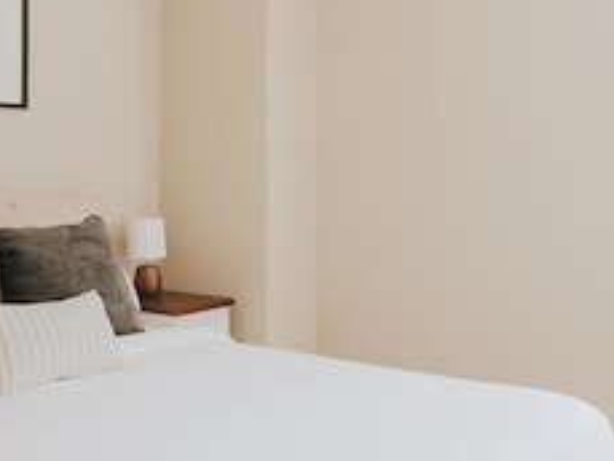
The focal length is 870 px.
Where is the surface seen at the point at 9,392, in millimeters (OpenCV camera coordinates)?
(-841, 457, 2403)

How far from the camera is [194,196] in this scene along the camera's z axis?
426cm

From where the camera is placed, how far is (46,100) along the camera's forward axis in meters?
3.81

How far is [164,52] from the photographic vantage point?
436 centimetres

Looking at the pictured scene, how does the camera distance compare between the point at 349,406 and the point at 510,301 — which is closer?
the point at 349,406

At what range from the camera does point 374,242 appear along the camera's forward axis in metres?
4.10

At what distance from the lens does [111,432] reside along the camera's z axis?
2.06m

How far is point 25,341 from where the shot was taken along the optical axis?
248 centimetres

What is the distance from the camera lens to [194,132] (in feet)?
13.9

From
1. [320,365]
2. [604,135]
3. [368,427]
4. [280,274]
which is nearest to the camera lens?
[368,427]

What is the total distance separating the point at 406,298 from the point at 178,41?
1.68 meters

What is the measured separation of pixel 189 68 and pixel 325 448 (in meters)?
2.69

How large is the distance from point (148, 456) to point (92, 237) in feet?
4.71

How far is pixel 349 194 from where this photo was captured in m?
4.17

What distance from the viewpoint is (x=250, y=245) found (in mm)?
4044

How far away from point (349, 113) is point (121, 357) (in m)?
1.86

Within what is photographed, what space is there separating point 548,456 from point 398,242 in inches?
77.6

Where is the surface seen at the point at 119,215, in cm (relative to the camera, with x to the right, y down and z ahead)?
(-92, -7, 418)

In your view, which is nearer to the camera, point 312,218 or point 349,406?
point 349,406

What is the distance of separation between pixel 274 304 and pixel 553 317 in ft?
4.00

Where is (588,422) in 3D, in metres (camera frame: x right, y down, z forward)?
(0.73, 0.50, 2.39)

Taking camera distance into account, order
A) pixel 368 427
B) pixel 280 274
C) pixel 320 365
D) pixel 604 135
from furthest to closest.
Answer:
pixel 280 274 → pixel 604 135 → pixel 320 365 → pixel 368 427

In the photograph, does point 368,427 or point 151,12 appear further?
point 151,12
